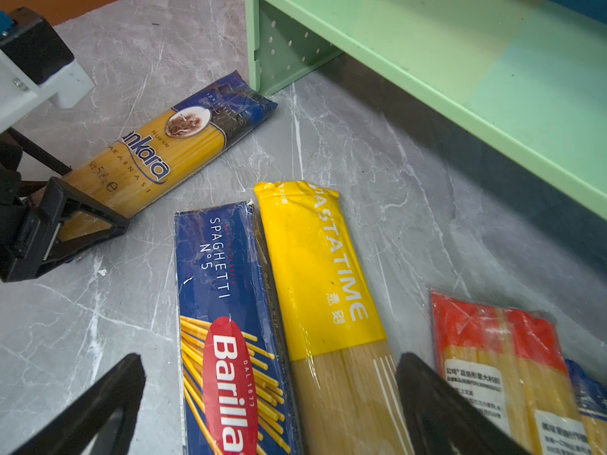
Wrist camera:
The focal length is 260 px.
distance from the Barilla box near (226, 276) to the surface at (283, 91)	27 cm
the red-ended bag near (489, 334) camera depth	22 cm
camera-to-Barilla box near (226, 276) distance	20 cm
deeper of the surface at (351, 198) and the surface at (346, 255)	the surface at (351, 198)
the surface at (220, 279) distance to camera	19 cm
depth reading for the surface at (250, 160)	29 cm
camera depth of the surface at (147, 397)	18 cm
